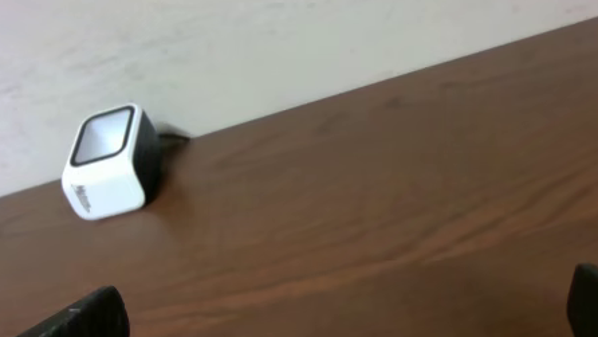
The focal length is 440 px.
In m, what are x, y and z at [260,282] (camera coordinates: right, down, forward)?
(-0.029, 0.090, 0.350)

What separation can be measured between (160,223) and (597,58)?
52.1 cm

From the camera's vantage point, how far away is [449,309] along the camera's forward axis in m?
0.274

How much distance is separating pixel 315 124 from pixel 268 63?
106 millimetres

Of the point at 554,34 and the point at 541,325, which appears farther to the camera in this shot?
the point at 554,34

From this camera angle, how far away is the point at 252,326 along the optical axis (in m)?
0.316

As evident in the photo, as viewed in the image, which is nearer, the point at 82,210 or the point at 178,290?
the point at 178,290

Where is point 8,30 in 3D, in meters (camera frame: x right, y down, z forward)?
(-0.352, -0.169, 0.552)

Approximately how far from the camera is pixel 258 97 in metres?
0.601

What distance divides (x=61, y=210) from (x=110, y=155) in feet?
0.439

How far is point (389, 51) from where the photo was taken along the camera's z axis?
56.6 cm

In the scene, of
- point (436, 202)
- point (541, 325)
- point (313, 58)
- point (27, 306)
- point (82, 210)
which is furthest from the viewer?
point (313, 58)

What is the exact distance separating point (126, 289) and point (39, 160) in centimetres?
35.5

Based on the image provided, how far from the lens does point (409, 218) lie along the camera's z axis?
0.354 meters

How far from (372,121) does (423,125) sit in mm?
66

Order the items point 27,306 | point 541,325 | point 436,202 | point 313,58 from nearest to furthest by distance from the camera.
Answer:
1. point 541,325
2. point 436,202
3. point 27,306
4. point 313,58

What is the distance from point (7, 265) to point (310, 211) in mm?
341

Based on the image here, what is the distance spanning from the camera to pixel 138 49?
56.4cm

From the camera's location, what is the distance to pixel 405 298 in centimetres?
29.1

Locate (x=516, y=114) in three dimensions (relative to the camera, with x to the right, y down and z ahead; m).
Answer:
(0.224, -0.055, 0.426)

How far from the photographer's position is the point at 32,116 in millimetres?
613

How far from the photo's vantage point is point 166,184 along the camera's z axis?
0.538 m

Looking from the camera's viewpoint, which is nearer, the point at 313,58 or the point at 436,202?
the point at 436,202
